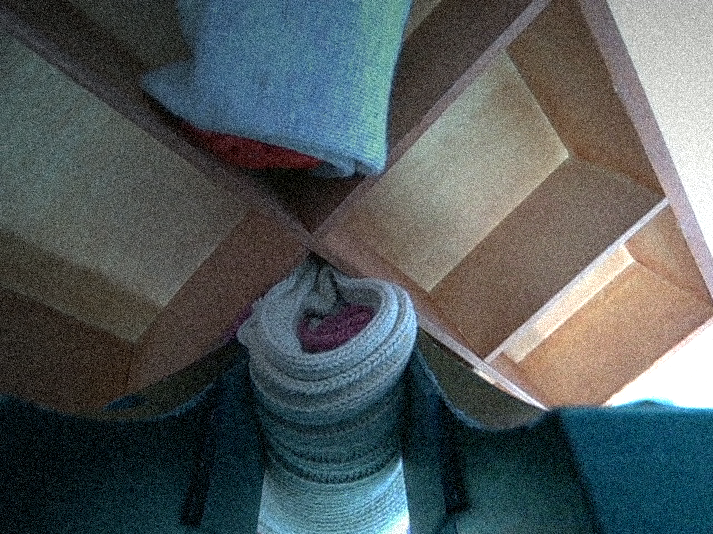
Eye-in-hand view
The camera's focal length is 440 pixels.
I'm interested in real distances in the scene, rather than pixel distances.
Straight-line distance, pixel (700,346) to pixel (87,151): 13.7 in.
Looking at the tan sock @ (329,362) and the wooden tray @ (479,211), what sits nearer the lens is the tan sock.
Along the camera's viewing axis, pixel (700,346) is 11.0 in out.
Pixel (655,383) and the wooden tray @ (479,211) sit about 8.6 in from each other.
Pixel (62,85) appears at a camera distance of 4.3 in.
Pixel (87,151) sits 4.6 in from the camera.
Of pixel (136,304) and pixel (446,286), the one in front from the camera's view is pixel (136,304).
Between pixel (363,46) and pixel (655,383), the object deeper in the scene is pixel (655,383).
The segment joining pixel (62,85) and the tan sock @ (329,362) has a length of 3.8 in.
